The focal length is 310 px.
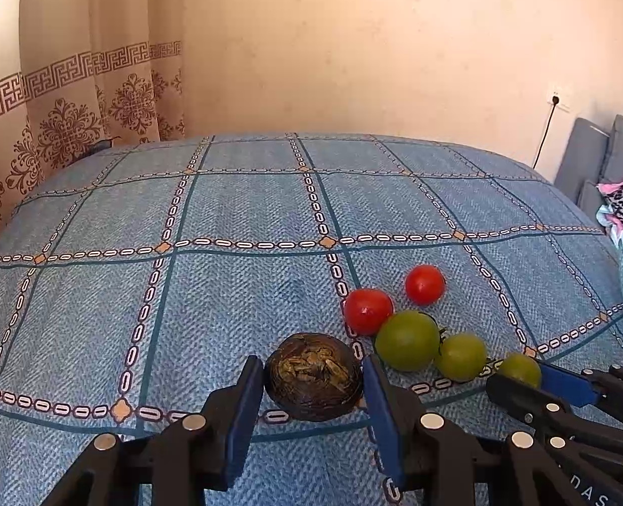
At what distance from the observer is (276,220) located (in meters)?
0.255

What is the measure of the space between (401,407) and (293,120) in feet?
3.488

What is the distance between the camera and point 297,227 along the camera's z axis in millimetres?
250

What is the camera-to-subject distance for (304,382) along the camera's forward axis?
108 mm

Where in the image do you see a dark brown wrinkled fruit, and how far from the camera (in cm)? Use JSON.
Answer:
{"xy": [314, 377], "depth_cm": 10.8}

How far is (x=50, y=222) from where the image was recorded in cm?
23.2

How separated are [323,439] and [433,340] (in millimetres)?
73

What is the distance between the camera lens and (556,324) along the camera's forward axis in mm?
185

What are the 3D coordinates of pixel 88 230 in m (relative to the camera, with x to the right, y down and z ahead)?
(-0.199, -0.026, 0.224)

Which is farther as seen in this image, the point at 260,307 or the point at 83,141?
the point at 83,141

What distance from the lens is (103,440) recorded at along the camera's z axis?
5.8cm

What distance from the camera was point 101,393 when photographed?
0.123 m

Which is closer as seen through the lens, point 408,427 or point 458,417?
point 408,427

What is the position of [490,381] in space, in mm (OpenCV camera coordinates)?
(100, 69, 139)

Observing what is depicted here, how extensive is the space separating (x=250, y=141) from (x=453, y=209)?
282 mm

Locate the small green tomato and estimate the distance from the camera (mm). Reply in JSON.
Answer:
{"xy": [519, 370], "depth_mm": 133}

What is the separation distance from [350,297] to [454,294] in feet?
0.292

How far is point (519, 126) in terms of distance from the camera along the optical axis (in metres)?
1.037

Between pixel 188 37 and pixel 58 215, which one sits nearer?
pixel 58 215
